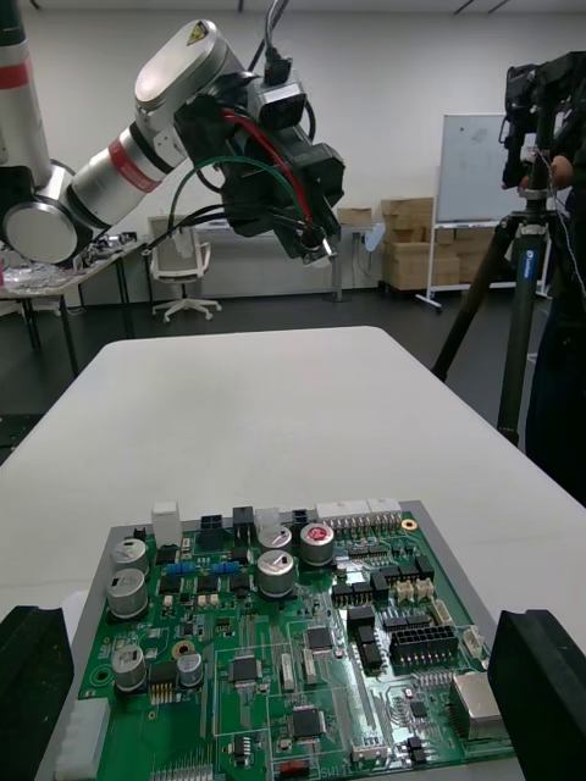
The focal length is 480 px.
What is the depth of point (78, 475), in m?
0.629
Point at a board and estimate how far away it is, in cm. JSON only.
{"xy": [348, 716], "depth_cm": 18.0}
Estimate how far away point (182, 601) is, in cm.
23.3
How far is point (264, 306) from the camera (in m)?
4.930
